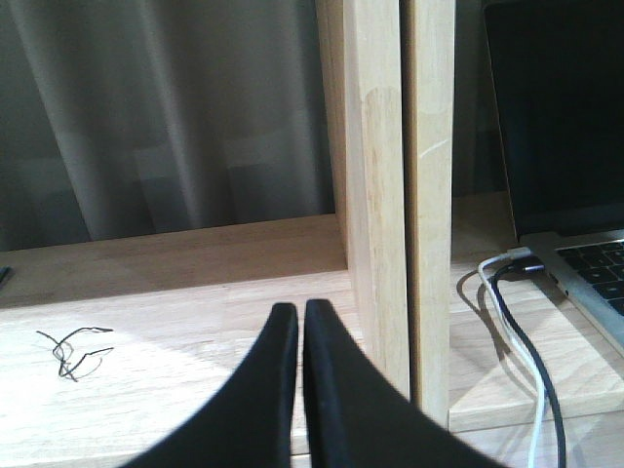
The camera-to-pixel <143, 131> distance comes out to 23.6 inches.
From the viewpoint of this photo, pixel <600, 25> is 17.5 inches away.
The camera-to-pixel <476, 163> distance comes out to 22.2 inches.
